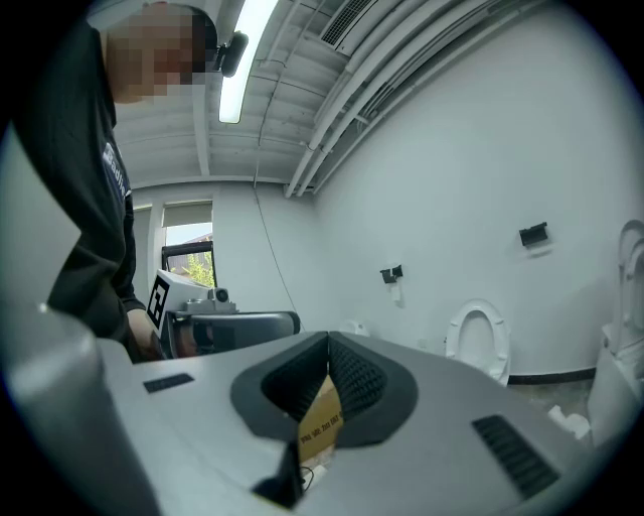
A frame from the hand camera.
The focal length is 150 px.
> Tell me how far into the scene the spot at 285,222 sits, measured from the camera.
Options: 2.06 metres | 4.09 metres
2.06 metres
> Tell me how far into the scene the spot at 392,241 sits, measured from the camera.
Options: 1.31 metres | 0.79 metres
1.31 metres
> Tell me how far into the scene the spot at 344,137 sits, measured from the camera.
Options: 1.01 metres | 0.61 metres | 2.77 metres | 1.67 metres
1.67 metres
